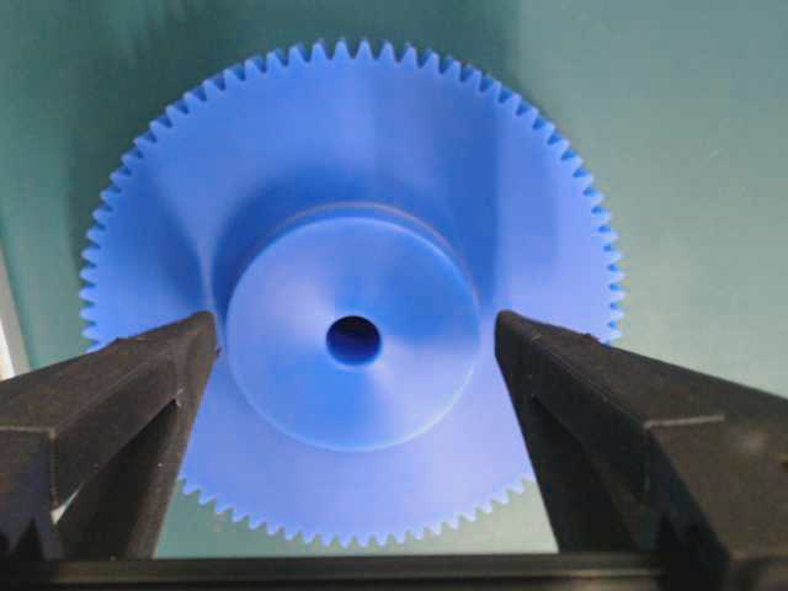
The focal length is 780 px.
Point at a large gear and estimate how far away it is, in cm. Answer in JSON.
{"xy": [352, 288], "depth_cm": 17.4}
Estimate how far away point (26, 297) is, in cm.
19.6
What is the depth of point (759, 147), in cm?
18.7
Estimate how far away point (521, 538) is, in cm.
22.7
